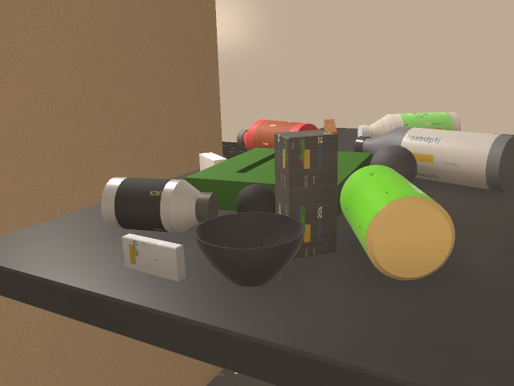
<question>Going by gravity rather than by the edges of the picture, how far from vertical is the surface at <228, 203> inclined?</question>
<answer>Approximately 0°</answer>
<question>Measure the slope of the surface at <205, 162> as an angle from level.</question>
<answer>Approximately 89°</answer>
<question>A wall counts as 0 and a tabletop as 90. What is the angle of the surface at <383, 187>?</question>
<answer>Approximately 69°</answer>
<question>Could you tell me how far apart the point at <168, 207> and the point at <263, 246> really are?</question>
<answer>Approximately 110 mm</answer>
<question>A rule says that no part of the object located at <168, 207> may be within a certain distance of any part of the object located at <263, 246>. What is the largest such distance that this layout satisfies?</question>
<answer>Approximately 57 mm</answer>
